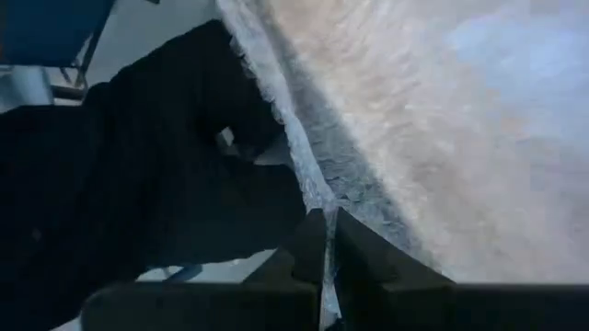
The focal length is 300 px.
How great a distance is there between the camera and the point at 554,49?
20.0 centimetres

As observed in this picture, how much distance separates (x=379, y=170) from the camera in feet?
0.95

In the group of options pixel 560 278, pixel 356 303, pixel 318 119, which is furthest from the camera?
pixel 318 119

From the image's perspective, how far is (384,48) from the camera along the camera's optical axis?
26.7 cm

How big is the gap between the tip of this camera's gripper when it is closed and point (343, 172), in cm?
20.2

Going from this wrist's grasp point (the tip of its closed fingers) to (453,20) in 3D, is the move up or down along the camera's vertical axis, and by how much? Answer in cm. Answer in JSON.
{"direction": "up", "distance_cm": 13.3}

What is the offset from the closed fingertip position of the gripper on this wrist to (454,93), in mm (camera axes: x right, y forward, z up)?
(119, 132, 78)

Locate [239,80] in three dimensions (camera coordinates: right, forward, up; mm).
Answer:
(-82, 446, 129)

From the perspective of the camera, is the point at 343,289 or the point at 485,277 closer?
the point at 343,289

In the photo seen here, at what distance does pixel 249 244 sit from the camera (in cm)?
41.3

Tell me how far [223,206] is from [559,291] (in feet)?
1.26

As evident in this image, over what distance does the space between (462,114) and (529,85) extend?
0.05 meters

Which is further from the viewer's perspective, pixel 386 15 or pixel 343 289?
pixel 386 15

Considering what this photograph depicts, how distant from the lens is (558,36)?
0.649 ft

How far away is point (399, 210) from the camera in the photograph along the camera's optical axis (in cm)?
28.2

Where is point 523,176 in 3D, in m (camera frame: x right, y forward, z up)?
(0.174, 0.224, -0.008)

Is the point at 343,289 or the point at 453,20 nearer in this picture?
the point at 343,289

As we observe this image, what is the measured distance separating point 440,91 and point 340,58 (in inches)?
3.92

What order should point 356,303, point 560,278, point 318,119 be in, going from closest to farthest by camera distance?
point 356,303, point 560,278, point 318,119

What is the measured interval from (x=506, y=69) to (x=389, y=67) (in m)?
0.09

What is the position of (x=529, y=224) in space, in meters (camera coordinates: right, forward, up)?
(0.182, 0.228, -0.045)

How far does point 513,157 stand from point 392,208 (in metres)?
0.11

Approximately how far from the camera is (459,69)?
23.5 centimetres

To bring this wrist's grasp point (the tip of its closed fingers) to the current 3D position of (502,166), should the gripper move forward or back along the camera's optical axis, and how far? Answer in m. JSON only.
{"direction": "forward", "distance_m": 0.122}

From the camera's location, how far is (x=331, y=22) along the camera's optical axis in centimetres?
28.9

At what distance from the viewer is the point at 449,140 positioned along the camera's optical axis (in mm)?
250

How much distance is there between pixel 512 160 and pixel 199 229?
338mm
